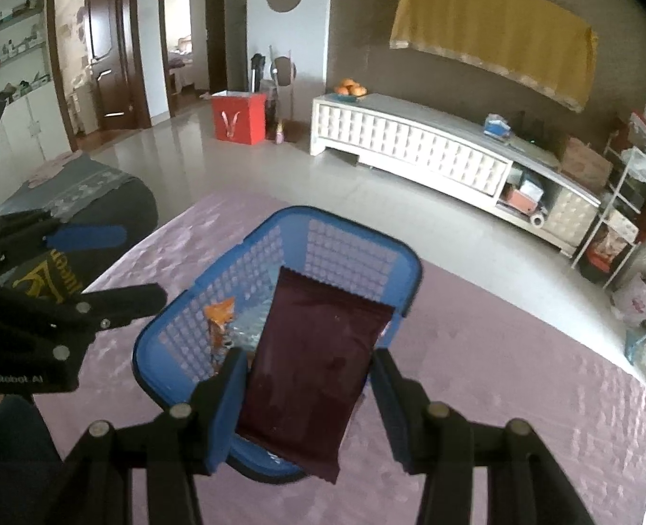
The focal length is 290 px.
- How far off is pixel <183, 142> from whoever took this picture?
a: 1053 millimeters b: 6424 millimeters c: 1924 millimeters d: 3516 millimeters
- c
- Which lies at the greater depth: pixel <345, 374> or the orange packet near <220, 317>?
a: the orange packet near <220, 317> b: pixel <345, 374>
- a
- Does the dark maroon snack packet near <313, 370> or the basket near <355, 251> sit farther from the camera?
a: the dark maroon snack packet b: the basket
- b
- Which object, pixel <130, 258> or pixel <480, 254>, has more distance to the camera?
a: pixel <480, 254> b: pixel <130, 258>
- a
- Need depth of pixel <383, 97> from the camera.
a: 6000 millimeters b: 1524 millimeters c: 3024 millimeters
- b
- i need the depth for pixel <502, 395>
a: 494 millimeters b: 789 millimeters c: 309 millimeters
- c
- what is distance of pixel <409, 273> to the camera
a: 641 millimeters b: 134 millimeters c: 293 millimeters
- c
